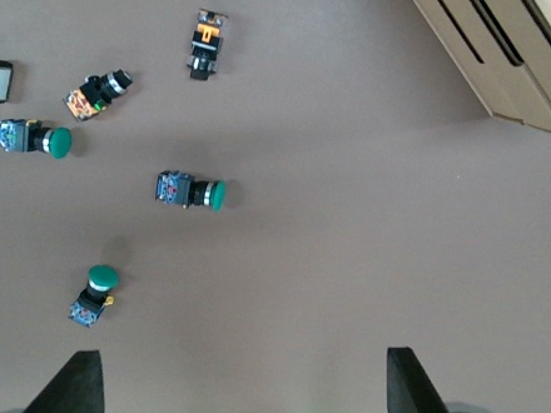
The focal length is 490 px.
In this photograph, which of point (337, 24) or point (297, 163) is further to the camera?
point (297, 163)

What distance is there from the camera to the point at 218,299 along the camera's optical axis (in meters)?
0.654

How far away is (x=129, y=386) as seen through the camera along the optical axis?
2.295 ft

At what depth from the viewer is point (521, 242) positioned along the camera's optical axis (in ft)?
2.020

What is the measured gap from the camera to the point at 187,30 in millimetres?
553

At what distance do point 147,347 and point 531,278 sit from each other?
1.713 ft

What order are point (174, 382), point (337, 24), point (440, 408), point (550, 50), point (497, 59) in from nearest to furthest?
point (440, 408) < point (550, 50) < point (497, 59) < point (337, 24) < point (174, 382)

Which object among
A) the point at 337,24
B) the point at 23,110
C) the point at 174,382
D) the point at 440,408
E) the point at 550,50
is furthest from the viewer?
the point at 174,382

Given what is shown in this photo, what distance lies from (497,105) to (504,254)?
20.4 centimetres

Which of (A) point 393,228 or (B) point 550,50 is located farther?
(A) point 393,228

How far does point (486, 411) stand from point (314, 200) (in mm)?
394

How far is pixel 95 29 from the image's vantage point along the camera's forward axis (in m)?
0.556

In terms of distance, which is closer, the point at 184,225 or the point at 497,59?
the point at 497,59

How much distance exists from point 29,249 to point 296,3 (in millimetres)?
464

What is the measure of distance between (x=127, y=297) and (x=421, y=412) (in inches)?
23.41

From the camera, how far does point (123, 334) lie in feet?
2.216

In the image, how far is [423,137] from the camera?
0.580 metres

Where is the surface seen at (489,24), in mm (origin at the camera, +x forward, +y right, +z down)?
(400, 181, -155)

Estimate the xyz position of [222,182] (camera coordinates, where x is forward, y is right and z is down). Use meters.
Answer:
(0.604, -0.066, -0.031)

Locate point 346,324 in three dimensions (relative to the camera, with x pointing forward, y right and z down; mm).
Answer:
(659, 95, 158)

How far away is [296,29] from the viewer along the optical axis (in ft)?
1.799

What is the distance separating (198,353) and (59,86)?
394 millimetres

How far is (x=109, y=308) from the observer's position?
66.4cm
